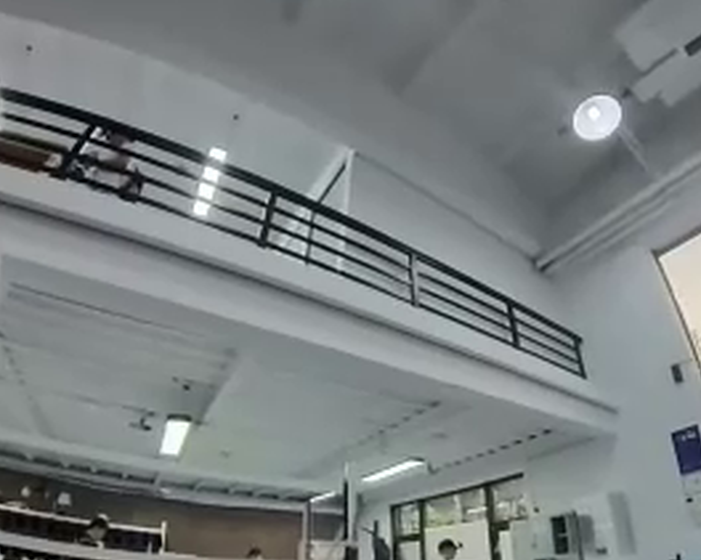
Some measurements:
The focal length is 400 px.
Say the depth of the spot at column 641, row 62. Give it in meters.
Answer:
Roughly 3.522 meters
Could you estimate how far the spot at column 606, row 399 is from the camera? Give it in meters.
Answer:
Roughly 3.737 meters
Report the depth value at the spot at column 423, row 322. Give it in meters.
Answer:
Roughly 2.860 meters
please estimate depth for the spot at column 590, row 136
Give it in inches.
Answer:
Roughly 155.1 inches
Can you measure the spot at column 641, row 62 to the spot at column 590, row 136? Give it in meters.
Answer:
Roughly 0.987 meters
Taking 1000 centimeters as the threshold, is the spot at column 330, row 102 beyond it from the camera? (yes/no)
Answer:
No
